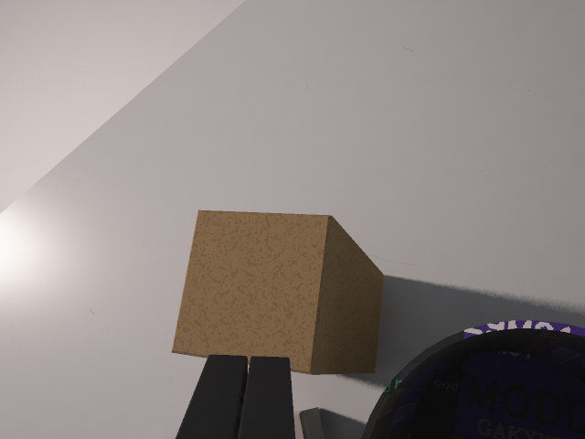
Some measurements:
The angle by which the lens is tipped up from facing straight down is 25°.
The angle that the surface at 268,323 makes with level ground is 0°.
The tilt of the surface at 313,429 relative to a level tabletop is 90°.
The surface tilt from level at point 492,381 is 0°.
